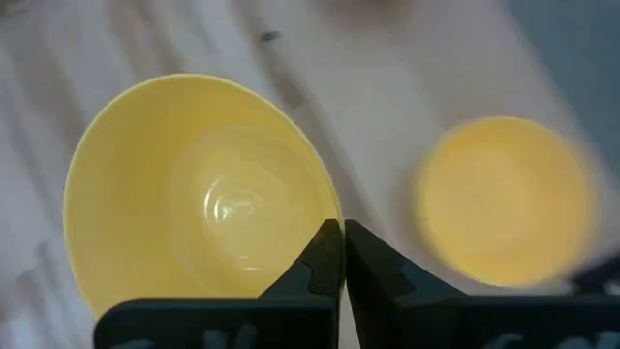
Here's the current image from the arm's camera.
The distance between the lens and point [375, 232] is 16.3 in.
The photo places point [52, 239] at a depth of 17.1 in.
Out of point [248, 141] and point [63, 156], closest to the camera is point [248, 141].
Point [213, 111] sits 5.2 in from the camera.
